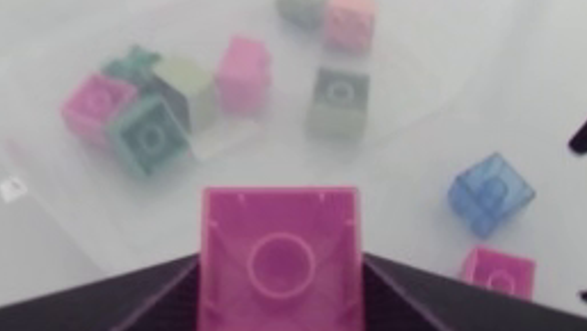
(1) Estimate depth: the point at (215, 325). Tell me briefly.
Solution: Close to 9.6 centimetres.
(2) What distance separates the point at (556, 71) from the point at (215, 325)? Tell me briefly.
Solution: About 32.0 centimetres.
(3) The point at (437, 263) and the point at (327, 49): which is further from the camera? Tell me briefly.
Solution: the point at (437, 263)
